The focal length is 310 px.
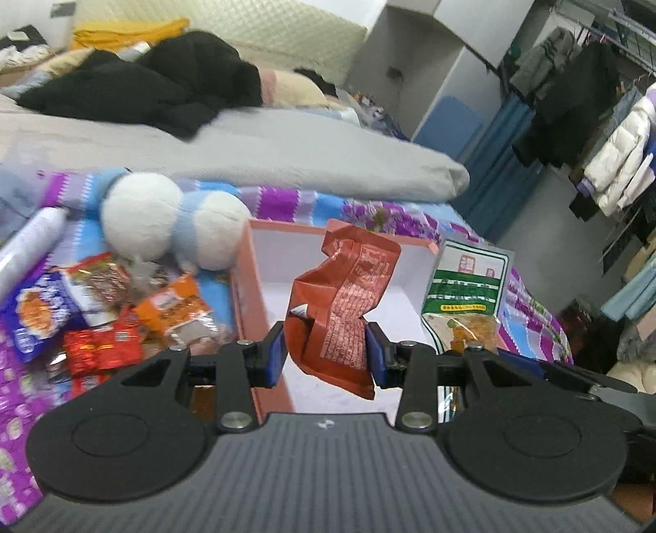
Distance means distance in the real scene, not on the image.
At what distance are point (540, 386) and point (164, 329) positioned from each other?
1.148 ft

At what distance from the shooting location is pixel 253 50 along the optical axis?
4.790 ft

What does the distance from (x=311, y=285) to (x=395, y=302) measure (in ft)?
1.382

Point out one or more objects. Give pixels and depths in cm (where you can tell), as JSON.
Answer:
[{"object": "pink box", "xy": [242, 287], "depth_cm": 36.8}, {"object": "white-and-blue plush toy", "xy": [172, 217], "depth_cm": 37.5}, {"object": "crumpled red-brown snack packet", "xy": [342, 304], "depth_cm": 15.9}, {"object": "grey duvet", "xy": [246, 144], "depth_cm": 66.3}, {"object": "clothes rack", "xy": [595, 123]}, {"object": "purple-and-blue patterned sheet", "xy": [287, 197], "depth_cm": 57.8}]

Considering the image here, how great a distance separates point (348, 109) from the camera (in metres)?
1.165

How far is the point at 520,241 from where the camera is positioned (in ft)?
7.020

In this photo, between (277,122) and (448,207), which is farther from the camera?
(448,207)

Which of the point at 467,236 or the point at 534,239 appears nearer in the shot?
the point at 467,236

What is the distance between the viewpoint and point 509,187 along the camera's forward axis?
6.777ft

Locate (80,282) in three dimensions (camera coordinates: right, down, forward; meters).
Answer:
(-0.308, 0.031, 0.292)

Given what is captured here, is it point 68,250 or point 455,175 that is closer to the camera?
point 68,250

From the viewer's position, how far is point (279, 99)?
3.419ft

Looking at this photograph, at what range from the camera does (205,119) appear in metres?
0.660

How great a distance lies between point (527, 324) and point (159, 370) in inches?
32.71

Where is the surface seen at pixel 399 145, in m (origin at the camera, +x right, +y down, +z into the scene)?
(0.263, -0.410, 1.052)

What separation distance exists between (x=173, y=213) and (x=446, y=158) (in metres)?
1.047

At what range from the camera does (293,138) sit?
767 millimetres

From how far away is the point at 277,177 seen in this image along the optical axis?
1.980ft
